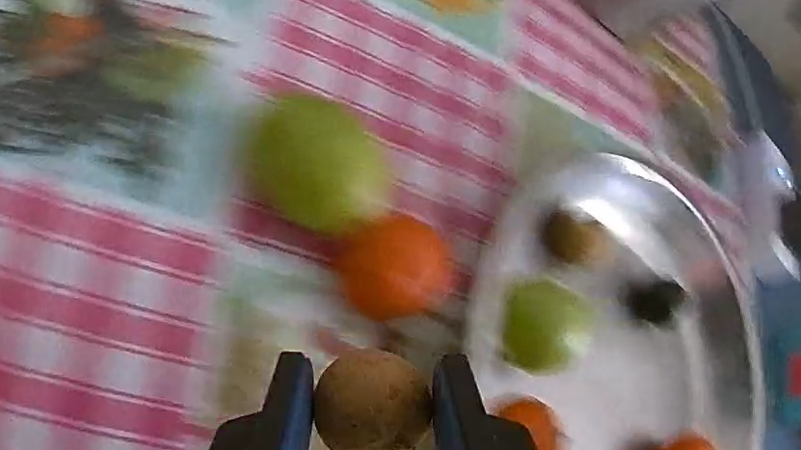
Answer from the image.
How far apart, point to point, are the orange at (x=394, y=268) and the green fruit at (x=314, y=164)? Measure in mm. Roughly is fine. Leave out the unit. Answer: 41
In the real world, how wide is the orange at (x=394, y=268)? Measure in mm. Roughly is fine. Leave out the unit. Answer: 38
For a 70 mm opening, is the green fruit at (x=314, y=164) narrow enough? Return a boolean. Answer: true
For this image, determine the depth of the orange at (x=394, y=268). Measure in mm. Roughly is fine. Leave out the unit. Answer: 187
